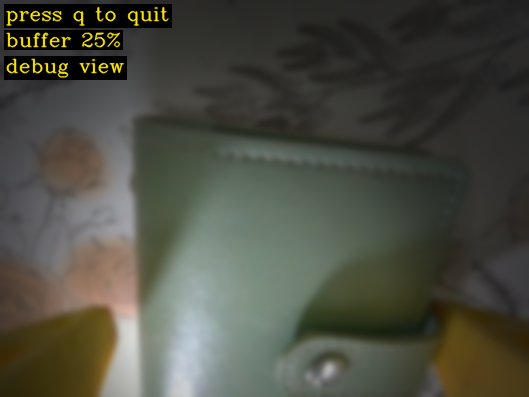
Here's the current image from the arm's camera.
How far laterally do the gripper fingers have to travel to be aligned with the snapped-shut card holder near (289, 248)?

right: 0.4 cm

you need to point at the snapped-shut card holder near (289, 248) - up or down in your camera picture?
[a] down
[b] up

b

